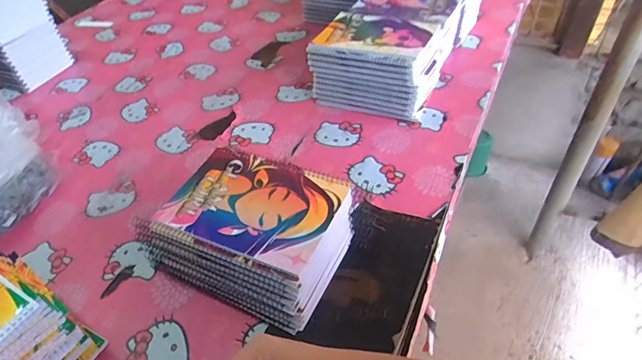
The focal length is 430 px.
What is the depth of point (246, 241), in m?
0.49
